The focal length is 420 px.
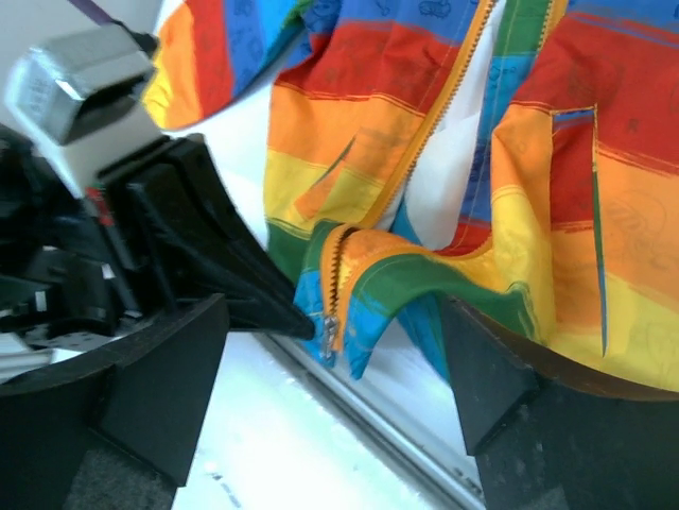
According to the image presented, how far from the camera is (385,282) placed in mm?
199

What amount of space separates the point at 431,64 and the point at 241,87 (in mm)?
221

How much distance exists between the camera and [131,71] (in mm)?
173

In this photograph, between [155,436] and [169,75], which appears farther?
[169,75]

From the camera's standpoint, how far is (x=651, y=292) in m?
0.197

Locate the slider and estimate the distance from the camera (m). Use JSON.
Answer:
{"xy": [331, 319], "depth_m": 0.220}

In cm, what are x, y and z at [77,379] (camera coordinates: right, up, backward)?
(-4.8, -2.3, -7.3)

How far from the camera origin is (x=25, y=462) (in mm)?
60

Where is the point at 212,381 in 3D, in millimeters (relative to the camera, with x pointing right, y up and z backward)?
(-44, -42, -134)

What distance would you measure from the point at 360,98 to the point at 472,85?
0.309 feet

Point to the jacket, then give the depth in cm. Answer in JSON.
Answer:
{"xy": [350, 64], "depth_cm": 33.3}

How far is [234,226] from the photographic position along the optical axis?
0.233 metres

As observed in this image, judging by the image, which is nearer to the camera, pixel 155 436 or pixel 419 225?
pixel 155 436

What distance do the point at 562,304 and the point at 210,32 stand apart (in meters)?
0.462

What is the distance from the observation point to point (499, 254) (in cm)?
21.2

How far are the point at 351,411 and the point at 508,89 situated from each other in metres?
0.249

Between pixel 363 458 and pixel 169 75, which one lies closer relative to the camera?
pixel 363 458

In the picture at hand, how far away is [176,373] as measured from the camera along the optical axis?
0.346ft

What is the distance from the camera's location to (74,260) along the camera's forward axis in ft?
1.207
